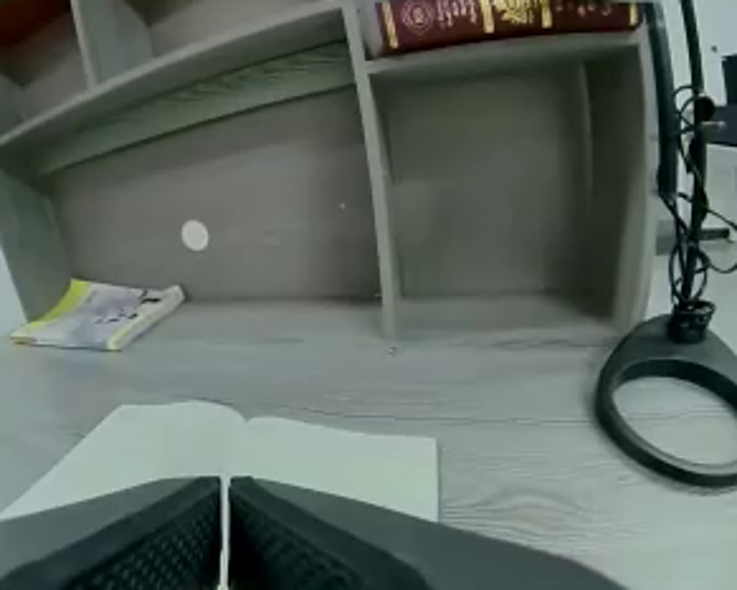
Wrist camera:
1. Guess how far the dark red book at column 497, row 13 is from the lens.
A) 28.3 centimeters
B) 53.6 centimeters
A) 28.3 centimeters
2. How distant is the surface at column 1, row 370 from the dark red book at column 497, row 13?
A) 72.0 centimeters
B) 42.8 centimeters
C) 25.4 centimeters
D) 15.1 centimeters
A) 72.0 centimeters
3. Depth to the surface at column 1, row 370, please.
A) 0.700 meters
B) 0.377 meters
B) 0.377 meters
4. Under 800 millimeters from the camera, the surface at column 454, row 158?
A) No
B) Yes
B) Yes
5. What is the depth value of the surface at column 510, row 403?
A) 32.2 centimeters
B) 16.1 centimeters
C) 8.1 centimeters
A) 32.2 centimeters
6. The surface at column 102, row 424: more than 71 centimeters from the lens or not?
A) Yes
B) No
B) No
